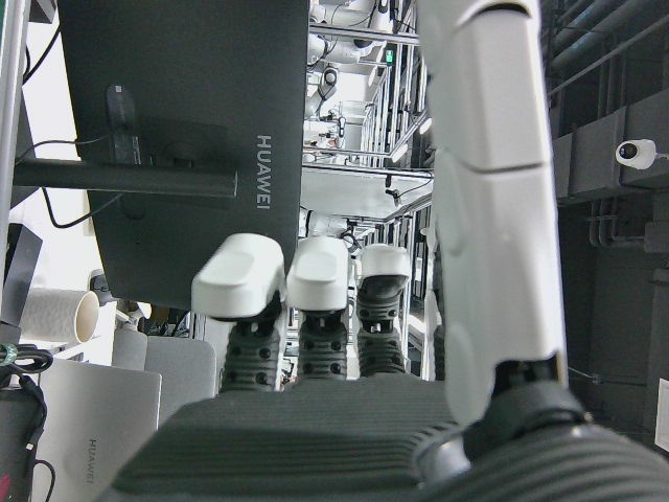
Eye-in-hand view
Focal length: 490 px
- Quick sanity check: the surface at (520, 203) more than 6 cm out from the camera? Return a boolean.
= true
